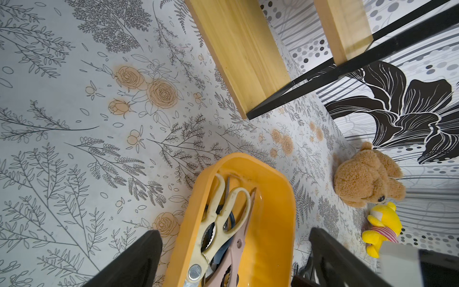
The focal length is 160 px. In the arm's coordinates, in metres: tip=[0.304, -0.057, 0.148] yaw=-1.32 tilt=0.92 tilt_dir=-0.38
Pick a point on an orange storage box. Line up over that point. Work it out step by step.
Orange storage box: at (265, 267)
Going straight down, the gripper lands at: (164, 208)
Gap right in the image ≈ 0.151 m
Gap up in the image ≈ -0.089 m
Image right, in the arm's axes = (cos(yaw), sin(yaw)) = (cos(-1.32), sin(-1.32)) = (0.248, -0.969)
Image up, in the arm's axes = (-sin(yaw), cos(yaw)) = (0.969, 0.248)
Move = gap right × image right + gap up × image up = 0.151 × (0.248, -0.969) + (-0.089) × (0.969, 0.248) = (-0.049, -0.168) m
New position = tip + move = (0.304, -0.057) + (-0.049, -0.168) = (0.255, -0.225) m
Distance to move = √((-0.049)² + (-0.168)²) = 0.175 m
Already lined up (within 0.02 m)? 0.175 ≥ 0.02, so no
